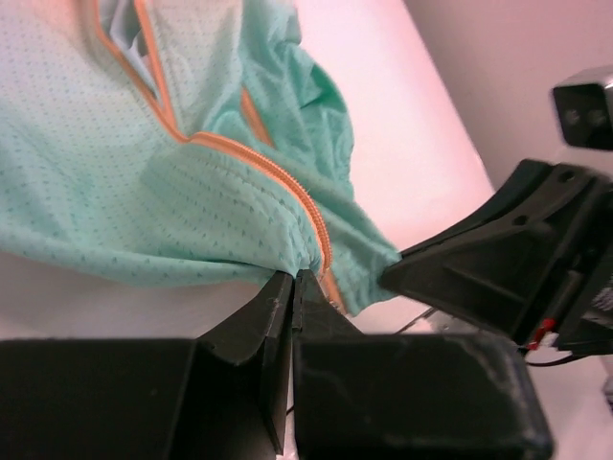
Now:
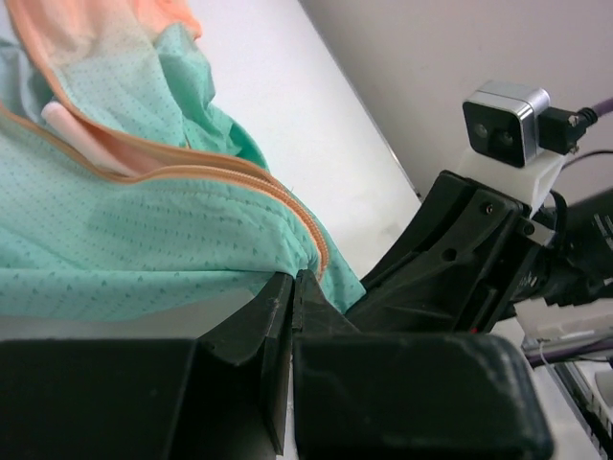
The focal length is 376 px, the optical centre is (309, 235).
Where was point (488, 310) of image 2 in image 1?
moved
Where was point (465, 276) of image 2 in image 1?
moved
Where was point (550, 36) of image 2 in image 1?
out of view
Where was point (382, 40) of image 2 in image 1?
[484, 38]
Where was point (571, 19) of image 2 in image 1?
out of view
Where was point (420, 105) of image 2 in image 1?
[516, 111]
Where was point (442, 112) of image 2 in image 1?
[543, 120]
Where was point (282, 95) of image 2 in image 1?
[374, 83]
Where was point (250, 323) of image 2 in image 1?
on the gripper
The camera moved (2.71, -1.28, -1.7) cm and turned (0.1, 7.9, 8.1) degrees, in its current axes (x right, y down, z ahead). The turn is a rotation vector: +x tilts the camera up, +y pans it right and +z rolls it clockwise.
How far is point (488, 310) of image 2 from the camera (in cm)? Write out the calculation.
Match in image 1: it moved, so can't triangulate
Estimated depth: about 23.1 cm
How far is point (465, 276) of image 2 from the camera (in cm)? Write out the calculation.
Match in image 1: it moved, so can't triangulate
Estimated depth: about 22.4 cm
